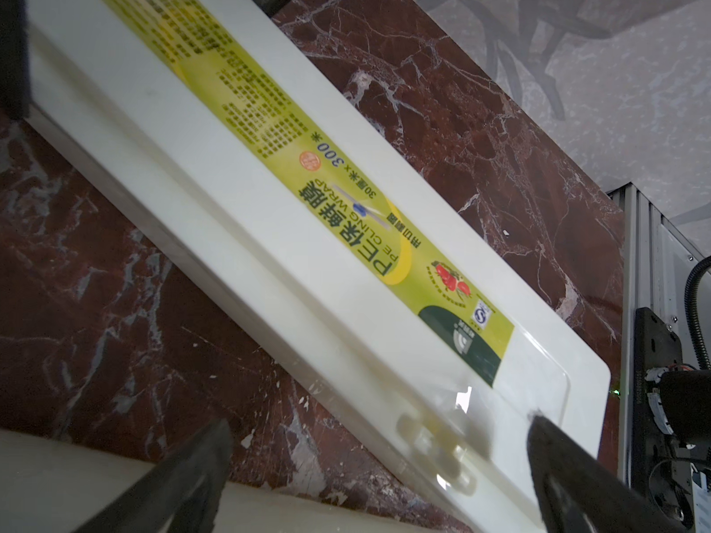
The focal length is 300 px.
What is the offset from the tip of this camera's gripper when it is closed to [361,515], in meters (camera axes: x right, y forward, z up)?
(-0.003, 0.070, -0.079)

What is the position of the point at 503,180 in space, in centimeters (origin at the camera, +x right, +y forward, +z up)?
(16.6, 32.0, 8.9)

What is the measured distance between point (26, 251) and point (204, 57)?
125 mm

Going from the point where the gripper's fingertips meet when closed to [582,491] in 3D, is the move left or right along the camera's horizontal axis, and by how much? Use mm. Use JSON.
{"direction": "right", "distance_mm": 45}

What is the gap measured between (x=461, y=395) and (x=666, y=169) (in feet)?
1.781

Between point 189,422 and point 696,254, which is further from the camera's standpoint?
point 696,254

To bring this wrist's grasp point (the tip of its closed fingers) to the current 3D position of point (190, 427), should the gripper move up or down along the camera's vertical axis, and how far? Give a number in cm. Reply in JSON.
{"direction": "down", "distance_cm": 2.6}

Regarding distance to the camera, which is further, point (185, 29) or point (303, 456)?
point (303, 456)

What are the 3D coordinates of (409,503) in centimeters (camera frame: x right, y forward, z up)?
(3.4, 18.1, -13.6)

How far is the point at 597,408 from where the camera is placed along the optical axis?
5.83 inches

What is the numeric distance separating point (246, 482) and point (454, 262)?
148 mm

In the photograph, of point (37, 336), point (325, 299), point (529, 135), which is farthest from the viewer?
point (529, 135)

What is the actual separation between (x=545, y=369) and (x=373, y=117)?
23.7 centimetres

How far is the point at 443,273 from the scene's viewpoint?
137mm

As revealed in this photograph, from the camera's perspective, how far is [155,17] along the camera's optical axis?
4.90 inches

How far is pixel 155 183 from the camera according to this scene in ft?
0.383

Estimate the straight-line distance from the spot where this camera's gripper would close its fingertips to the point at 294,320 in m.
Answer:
0.049

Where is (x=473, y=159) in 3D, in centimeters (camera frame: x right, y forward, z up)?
(12.8, 31.3, 10.9)

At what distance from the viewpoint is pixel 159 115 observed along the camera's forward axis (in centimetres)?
11.0

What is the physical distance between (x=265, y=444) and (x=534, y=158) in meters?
0.401

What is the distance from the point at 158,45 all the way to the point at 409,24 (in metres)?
0.327

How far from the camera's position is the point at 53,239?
6.39 inches

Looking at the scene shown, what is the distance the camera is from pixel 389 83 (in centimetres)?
30.1

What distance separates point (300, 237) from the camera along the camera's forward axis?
0.119m

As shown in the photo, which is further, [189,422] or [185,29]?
[189,422]

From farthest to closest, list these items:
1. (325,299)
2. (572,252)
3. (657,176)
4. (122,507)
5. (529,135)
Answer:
1. (657,176)
2. (529,135)
3. (572,252)
4. (325,299)
5. (122,507)

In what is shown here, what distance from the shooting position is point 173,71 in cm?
11.7
